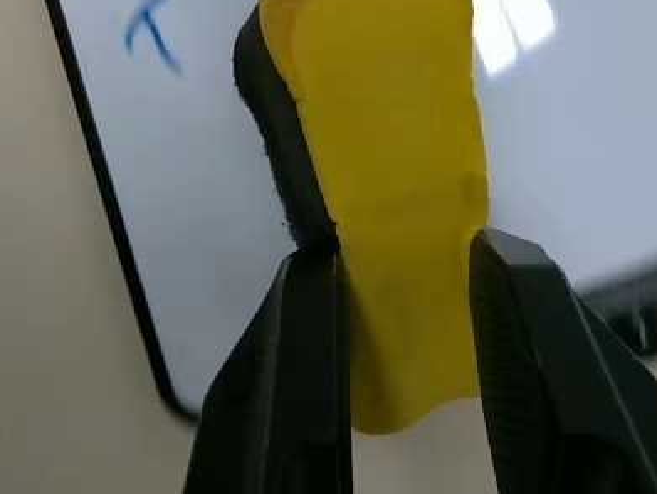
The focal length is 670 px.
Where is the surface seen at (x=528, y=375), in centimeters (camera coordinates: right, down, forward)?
(2.1, 1.4, 7.1)

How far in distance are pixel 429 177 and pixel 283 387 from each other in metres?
0.04

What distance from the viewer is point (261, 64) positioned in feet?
0.33

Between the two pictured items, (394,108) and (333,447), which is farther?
(394,108)

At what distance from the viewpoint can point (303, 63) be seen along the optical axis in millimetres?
95

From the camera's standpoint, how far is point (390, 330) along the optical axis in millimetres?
100

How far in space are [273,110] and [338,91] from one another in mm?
12

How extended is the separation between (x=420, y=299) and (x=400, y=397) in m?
0.01

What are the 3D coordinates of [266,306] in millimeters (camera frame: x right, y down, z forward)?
(-8, 7, 83)

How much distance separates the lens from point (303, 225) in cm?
10.5

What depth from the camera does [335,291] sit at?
0.275ft

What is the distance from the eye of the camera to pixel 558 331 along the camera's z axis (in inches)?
2.82

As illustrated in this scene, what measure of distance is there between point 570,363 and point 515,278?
0.01 m

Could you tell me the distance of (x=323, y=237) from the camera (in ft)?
0.32

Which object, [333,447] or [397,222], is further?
[397,222]

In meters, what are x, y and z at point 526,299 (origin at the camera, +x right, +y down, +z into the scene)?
(0.023, 0.006, 0.077)

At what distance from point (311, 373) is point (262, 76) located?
0.165 feet

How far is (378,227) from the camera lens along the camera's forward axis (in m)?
0.10

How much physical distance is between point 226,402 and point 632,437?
0.04 meters

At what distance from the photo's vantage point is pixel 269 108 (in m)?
0.10
